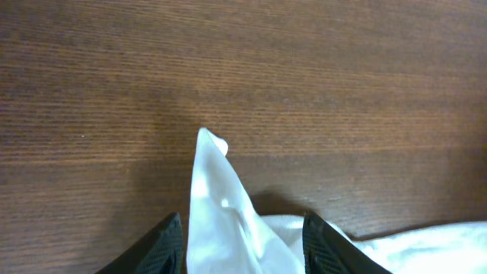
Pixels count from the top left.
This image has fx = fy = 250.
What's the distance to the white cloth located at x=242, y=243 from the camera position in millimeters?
147 millimetres
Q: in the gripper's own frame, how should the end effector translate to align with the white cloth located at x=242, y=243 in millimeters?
left: 1 millimetre, then down: 49 millimetres
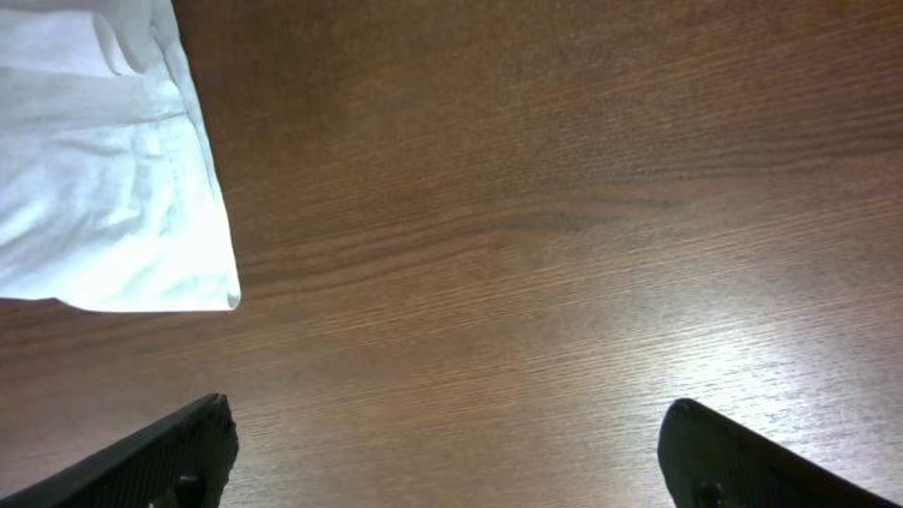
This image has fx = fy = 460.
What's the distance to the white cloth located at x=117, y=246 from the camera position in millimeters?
281 millimetres
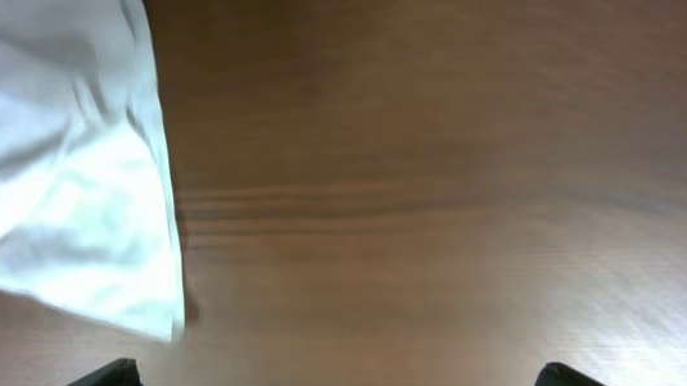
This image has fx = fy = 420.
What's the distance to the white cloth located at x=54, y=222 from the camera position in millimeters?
284 millimetres
